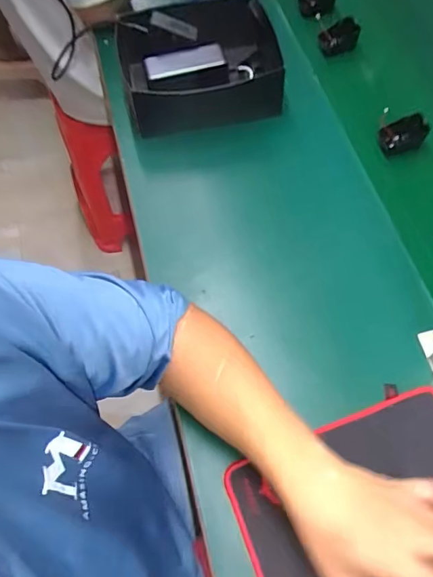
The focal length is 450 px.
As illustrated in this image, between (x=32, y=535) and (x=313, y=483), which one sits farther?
(x=313, y=483)

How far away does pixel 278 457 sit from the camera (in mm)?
390

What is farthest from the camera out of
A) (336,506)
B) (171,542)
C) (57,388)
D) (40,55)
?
(40,55)

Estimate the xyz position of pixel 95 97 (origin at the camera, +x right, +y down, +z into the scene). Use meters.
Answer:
(-0.230, -0.363, 0.902)

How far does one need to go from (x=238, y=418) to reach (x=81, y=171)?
954 millimetres

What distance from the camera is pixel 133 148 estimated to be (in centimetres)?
73.1

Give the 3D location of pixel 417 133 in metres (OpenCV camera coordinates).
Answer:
(0.302, -0.232, 0.677)

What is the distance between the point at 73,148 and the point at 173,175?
481 millimetres

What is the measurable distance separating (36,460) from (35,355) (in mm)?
66

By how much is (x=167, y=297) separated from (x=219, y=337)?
6.5 cm

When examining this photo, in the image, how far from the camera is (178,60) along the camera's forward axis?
69.2 centimetres

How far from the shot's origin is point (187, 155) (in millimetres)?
721

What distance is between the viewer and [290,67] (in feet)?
2.29

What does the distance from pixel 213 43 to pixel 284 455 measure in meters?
0.58

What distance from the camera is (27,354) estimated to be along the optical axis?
11.41 inches

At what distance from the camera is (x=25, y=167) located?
142.0 cm

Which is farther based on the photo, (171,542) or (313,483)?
(171,542)

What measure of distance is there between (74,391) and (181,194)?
48.4 centimetres

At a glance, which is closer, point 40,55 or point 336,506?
point 336,506

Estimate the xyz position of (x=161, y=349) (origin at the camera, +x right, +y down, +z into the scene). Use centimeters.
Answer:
(-5.2, 5.8, 43.0)

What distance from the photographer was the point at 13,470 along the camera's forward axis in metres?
0.27

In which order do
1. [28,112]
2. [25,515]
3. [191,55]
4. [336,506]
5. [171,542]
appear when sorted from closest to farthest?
[25,515]
[336,506]
[171,542]
[191,55]
[28,112]

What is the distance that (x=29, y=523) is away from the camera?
0.889 ft
